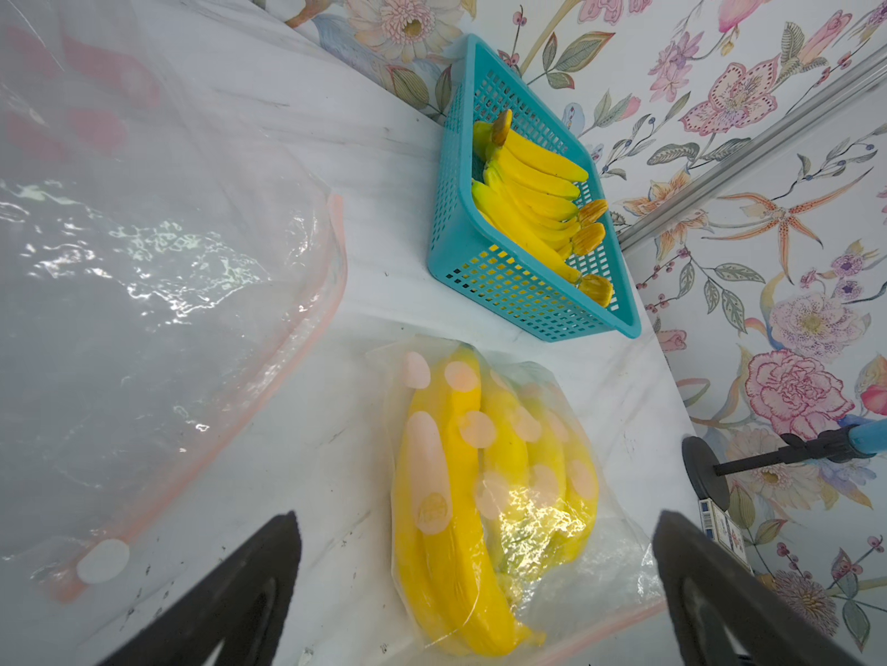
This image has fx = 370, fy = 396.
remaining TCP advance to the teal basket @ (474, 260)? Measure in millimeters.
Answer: ~264 millimeters
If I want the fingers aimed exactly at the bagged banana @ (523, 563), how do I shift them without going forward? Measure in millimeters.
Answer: Right by 26 millimeters; down by 128 millimeters
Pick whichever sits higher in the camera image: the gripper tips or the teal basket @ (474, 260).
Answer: The teal basket @ (474, 260)
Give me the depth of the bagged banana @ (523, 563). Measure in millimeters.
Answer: ~219 millimeters
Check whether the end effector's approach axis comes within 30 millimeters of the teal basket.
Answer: Yes
